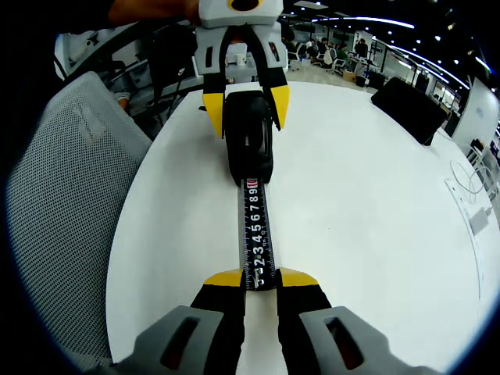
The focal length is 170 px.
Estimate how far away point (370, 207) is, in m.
0.15
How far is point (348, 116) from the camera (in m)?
0.28
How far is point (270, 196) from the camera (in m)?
0.17
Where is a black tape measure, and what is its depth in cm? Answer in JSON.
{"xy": [259, 266], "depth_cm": 11.8}
